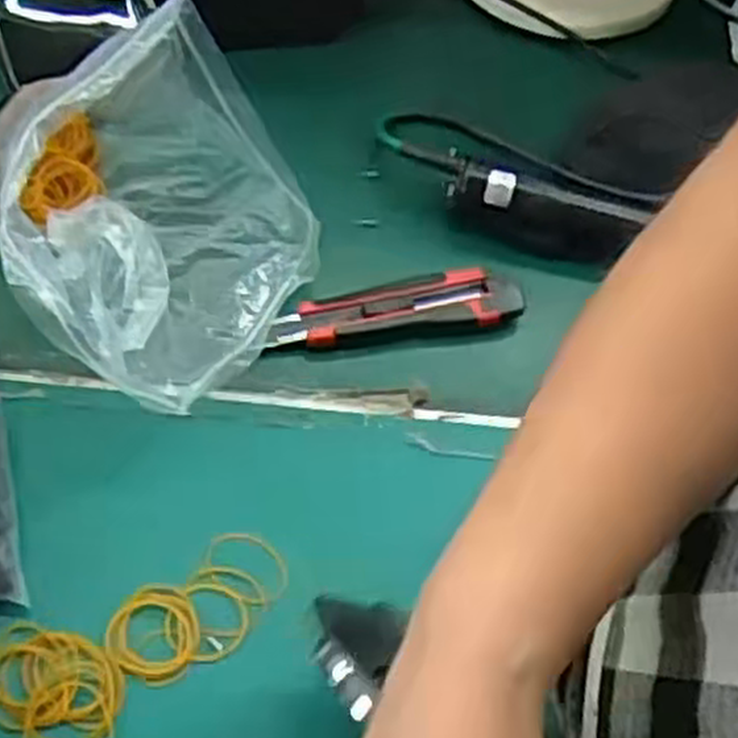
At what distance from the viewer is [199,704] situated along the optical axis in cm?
48.5

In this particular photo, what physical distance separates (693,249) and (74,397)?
36.8 cm

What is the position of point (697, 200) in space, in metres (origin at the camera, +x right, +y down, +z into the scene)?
(0.108, -0.055, 0.333)

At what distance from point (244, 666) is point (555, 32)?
0.555 m

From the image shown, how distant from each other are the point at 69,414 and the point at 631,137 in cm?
40.3

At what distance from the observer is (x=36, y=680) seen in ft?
1.545

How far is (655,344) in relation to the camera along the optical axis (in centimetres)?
30.6

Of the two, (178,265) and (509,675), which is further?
(178,265)

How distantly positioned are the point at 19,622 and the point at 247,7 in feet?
1.512

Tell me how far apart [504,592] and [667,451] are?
6.4 centimetres

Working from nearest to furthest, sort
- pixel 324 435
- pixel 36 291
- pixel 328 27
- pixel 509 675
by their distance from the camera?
pixel 509 675 → pixel 36 291 → pixel 324 435 → pixel 328 27

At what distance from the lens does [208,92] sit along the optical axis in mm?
570

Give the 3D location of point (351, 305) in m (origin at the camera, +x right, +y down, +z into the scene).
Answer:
(-0.011, -0.039, 0.607)

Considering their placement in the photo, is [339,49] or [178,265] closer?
[178,265]

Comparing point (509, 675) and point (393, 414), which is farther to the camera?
point (393, 414)

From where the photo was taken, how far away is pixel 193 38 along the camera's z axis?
21.27 inches

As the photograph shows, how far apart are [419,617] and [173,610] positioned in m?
0.235

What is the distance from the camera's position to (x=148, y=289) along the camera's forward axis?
0.569 meters

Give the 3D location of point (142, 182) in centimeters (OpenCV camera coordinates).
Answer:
(-14.8, -12.2, 63.7)

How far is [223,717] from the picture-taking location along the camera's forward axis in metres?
0.486

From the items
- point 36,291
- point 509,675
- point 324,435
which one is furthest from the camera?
point 324,435

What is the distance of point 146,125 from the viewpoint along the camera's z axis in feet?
2.118

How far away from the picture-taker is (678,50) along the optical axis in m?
0.793
